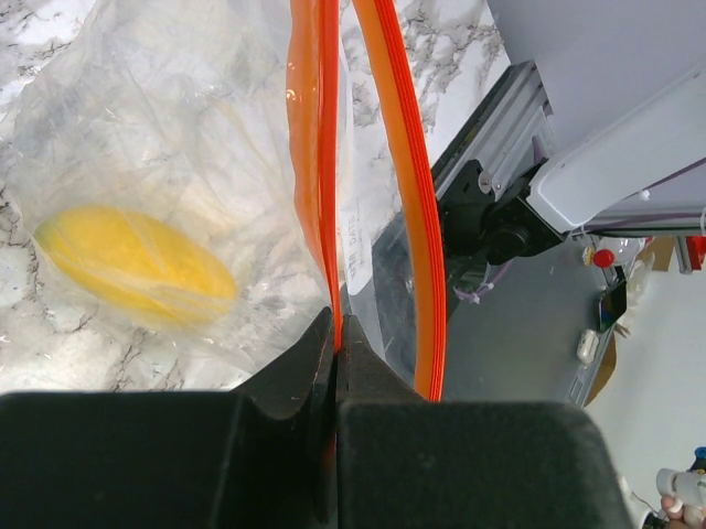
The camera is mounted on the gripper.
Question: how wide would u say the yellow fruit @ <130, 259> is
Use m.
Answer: 0.065

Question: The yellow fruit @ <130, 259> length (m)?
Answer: 0.130

